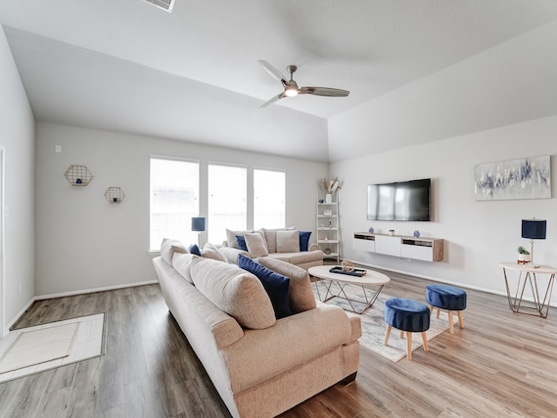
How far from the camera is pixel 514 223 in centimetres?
387

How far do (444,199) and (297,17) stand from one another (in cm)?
418

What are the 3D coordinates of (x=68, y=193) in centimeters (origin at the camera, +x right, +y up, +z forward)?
(-342, 25, 426)

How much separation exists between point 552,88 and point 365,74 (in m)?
2.41

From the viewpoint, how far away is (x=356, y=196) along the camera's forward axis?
655 cm

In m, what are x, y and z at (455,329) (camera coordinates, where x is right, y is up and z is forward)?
(2.09, -1.42, 2.87)

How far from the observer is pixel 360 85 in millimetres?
3783

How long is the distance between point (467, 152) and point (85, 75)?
611cm

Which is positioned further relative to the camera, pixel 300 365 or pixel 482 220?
pixel 482 220

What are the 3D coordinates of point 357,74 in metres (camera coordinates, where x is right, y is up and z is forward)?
(1.12, 1.87, 3.47)

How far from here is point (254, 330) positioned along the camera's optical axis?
158cm

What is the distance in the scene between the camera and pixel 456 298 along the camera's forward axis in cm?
275

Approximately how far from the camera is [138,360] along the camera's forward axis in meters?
2.40

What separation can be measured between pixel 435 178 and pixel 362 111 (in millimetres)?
1988

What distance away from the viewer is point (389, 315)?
241 centimetres

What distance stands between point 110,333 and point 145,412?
1.51m

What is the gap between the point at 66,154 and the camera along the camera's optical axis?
425 centimetres

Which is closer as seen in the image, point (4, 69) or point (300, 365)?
point (300, 365)

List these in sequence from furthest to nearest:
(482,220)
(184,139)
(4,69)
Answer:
1. (184,139)
2. (482,220)
3. (4,69)

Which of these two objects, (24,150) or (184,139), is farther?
(184,139)

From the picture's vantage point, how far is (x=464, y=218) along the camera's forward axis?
175 inches

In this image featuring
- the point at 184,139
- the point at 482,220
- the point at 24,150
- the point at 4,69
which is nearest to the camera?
the point at 4,69

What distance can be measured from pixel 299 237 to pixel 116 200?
3497 millimetres
